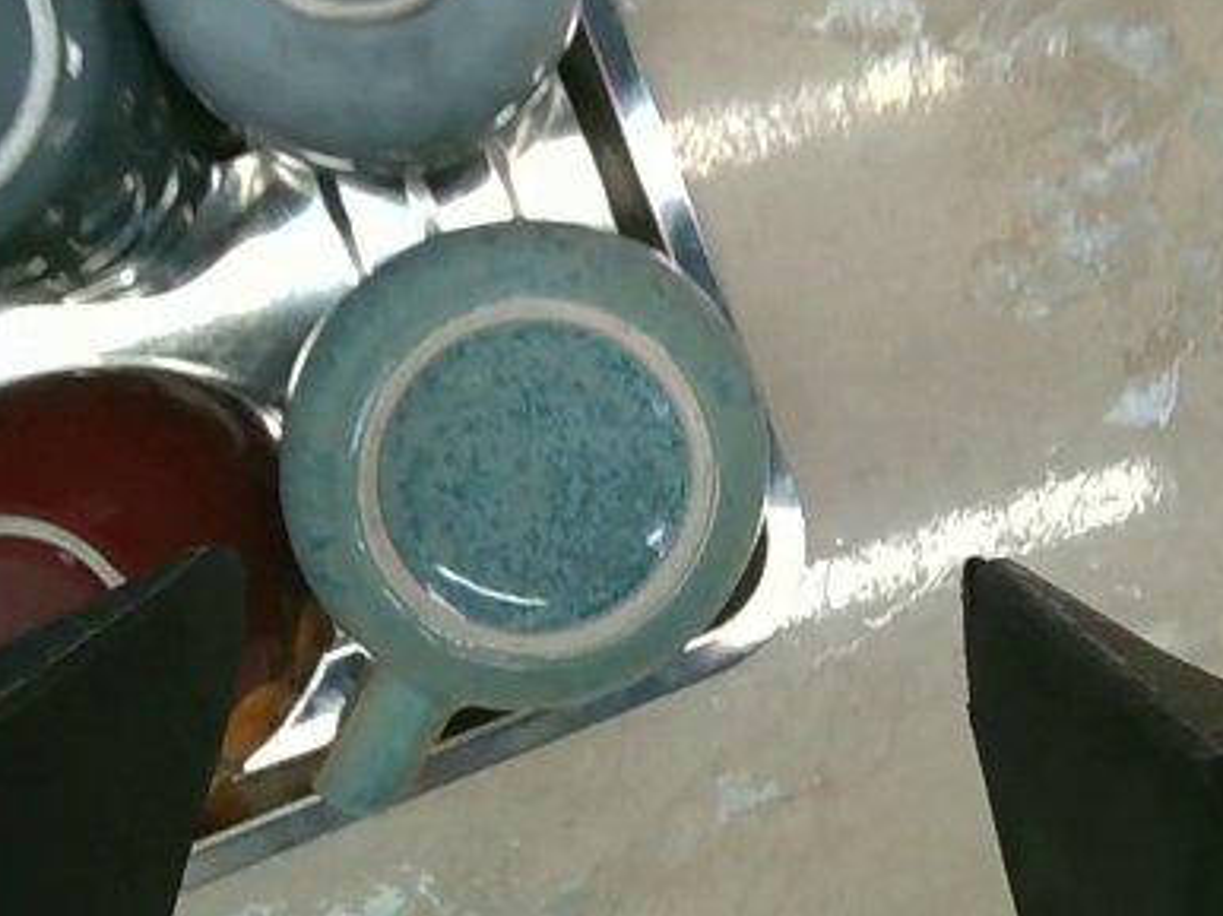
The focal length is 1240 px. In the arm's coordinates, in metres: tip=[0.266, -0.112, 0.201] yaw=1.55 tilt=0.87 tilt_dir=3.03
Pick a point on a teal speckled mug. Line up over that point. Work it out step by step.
Teal speckled mug: pixel (530, 442)
Going straight down, the gripper lands at: (565, 504)
Error right in the picture ~ -0.006 m
Error up in the picture ~ 0.013 m
Picture right, in the arm's axes = (cos(yaw), sin(yaw)) = (cos(1.55), sin(1.55)) = (0.021, 1.000)
Picture up, in the arm's axes = (-sin(yaw), cos(yaw)) = (-1.000, 0.021)
Move = error right * picture right + error up * picture up = -0.006 * (0.021, 1.000) + 0.013 * (-1.000, 0.021) = (-0.013, -0.006) m
Goal = tip + move = (0.266, -0.112) + (-0.013, -0.006) = (0.253, -0.118) m
Distance to move = sqrt((-0.013)**2 + (-0.006)**2) = 0.014 m
Lined up before moving (within 0.02 m)? 0.014 < 0.02, so yes
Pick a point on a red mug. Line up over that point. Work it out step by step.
Red mug: pixel (64, 486)
Going straight down, the gripper lands at: (565, 504)
Error right in the picture ~ -0.100 m
Error up in the picture ~ 0.003 m
Picture right, in the arm's axes = (cos(yaw), sin(yaw)) = (cos(1.55), sin(1.55)) = (0.021, 1.000)
Picture up, in the arm's axes = (-sin(yaw), cos(yaw)) = (-1.000, 0.021)
Move = error right * picture right + error up * picture up = -0.100 * (0.021, 1.000) + 0.003 * (-1.000, 0.021) = (-0.005, -0.100) m
Goal = tip + move = (0.266, -0.112) + (-0.005, -0.100) = (0.261, -0.212) m
Distance to move = sqrt((-0.005)**2 + (-0.100)**2) = 0.100 m
Lined up before moving (within 0.02 m)? 0.100 >= 0.02, so no
